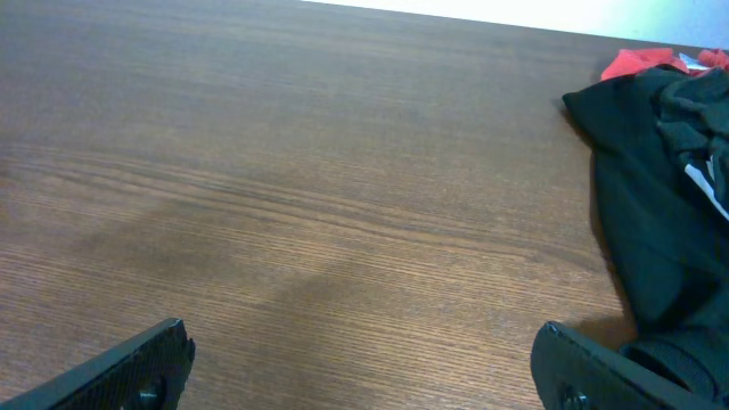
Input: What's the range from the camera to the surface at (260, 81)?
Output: 40.6 centimeters.
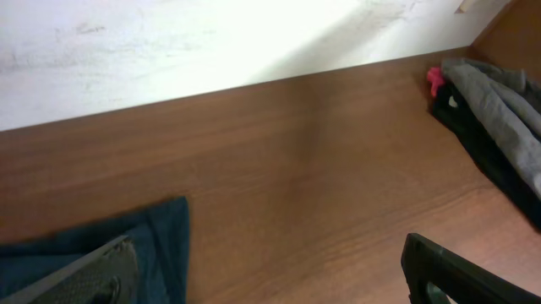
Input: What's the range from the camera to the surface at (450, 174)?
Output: 58.1 centimeters.
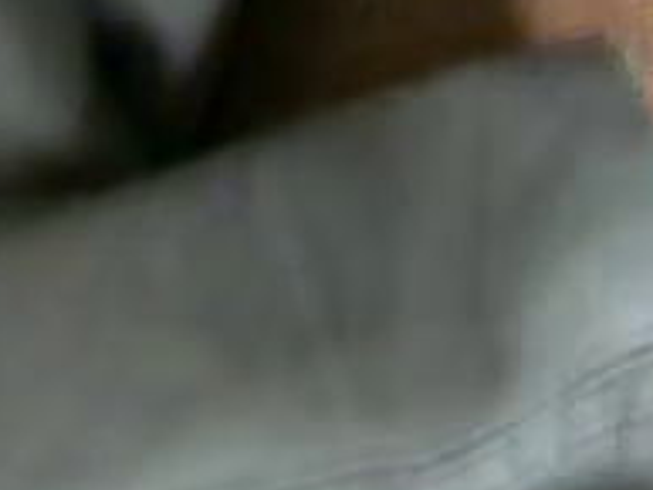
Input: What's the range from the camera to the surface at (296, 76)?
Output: 16.6 centimeters.
